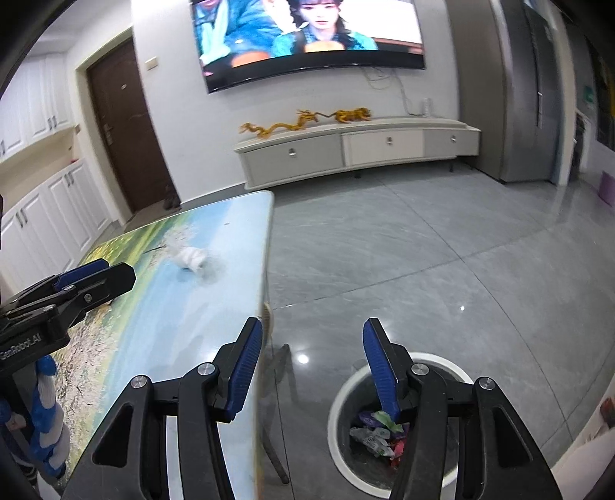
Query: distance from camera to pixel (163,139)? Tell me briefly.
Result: Pixel (163,139) sits 130.5 cm from the camera.
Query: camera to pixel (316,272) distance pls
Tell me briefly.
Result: The distance between the lens and pixel (316,272) is 92.1 cm.
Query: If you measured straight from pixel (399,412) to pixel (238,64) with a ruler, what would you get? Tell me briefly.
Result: The distance from pixel (399,412) to pixel (238,64) is 168.7 cm.
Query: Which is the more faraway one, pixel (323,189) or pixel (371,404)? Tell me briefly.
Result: In this photo, of pixel (323,189) and pixel (371,404), the more distant one is pixel (323,189).
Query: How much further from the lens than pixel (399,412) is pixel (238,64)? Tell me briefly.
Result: Compared with pixel (399,412), pixel (238,64) is farther from the lens by 97.7 cm.
